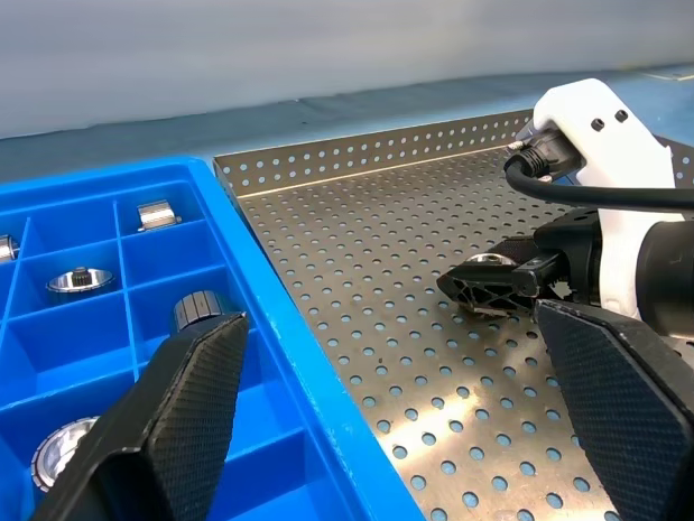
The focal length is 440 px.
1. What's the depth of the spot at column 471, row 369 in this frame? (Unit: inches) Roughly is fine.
About 9 inches
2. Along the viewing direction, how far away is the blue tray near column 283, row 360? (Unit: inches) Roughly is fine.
About 7 inches
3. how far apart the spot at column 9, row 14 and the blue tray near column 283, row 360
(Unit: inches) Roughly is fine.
About 20 inches
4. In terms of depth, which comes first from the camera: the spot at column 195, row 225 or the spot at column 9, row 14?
The spot at column 195, row 225
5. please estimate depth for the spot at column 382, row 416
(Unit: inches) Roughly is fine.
About 8 inches
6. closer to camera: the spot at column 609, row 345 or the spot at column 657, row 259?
The spot at column 609, row 345
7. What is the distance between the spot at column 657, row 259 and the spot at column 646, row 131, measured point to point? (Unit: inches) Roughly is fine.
About 2 inches
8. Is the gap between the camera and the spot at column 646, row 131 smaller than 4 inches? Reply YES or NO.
NO
